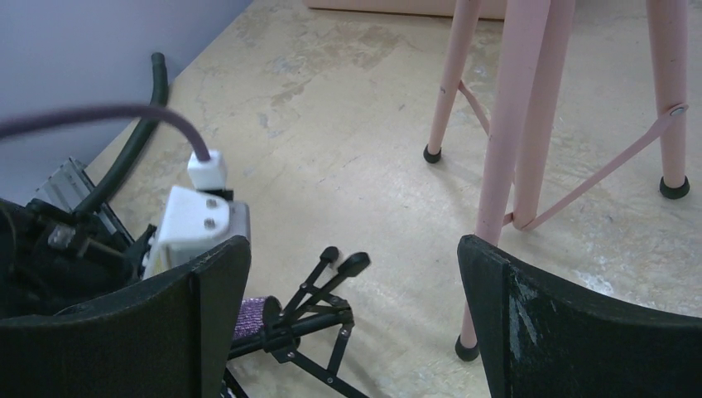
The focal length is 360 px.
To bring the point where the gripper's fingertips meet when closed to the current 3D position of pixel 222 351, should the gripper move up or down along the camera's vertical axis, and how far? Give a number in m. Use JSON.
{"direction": "down", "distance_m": 0.034}

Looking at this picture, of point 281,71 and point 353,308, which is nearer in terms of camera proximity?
point 353,308

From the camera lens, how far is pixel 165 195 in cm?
54.6

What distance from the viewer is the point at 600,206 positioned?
332mm

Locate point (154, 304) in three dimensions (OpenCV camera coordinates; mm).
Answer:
(-46, 22, 80)

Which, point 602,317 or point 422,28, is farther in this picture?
point 422,28

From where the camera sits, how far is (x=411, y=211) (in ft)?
1.296

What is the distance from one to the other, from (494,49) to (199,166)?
41.0cm

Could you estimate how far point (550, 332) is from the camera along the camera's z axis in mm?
80

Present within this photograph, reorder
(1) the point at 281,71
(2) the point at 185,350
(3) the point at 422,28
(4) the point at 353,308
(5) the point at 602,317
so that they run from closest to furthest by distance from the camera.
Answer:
(5) the point at 602,317
(2) the point at 185,350
(4) the point at 353,308
(3) the point at 422,28
(1) the point at 281,71

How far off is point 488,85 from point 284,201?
0.292m

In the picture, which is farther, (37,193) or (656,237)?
(37,193)

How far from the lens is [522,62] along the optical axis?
0.128 meters

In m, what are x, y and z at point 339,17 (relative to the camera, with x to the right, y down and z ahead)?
(-0.031, -0.317, 0.606)

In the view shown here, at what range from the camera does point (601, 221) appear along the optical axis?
32.6 cm

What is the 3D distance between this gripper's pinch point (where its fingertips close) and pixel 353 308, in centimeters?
23.5

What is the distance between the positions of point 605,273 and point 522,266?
26.2 centimetres

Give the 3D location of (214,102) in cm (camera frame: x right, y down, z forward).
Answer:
(-24.6, -17.6, 61.5)

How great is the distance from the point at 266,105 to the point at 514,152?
0.479 metres

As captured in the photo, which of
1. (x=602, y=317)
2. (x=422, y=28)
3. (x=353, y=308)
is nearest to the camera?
(x=602, y=317)

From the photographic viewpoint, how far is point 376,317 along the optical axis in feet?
1.166

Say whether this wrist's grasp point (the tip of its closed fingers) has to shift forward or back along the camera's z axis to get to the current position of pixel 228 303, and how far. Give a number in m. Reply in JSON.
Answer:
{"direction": "back", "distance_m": 0.025}

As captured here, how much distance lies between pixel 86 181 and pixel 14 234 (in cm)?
55.2

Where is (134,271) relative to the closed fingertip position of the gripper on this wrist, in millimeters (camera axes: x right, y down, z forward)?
(-138, 26, 74)

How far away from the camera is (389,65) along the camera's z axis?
1.682ft

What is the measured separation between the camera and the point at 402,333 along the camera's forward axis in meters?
0.340
